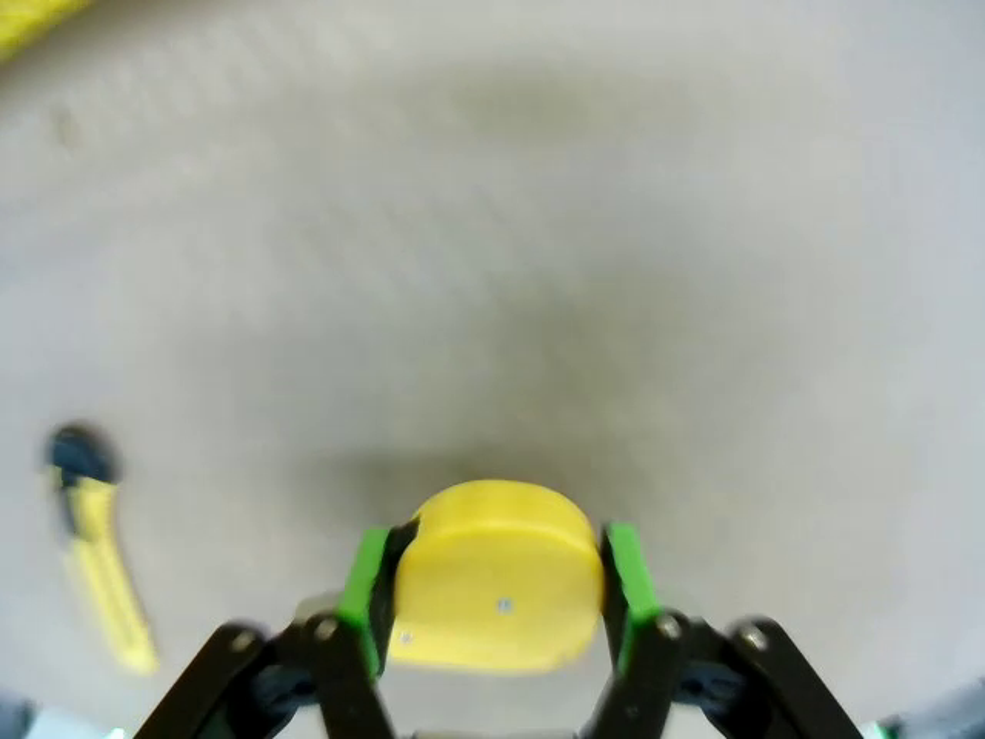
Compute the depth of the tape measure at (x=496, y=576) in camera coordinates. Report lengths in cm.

Roughly 12.5 cm from the viewpoint.

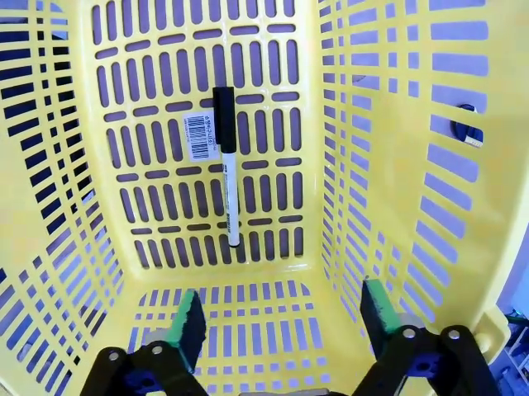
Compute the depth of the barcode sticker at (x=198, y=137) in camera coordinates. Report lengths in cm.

Roughly 22.9 cm from the viewpoint.

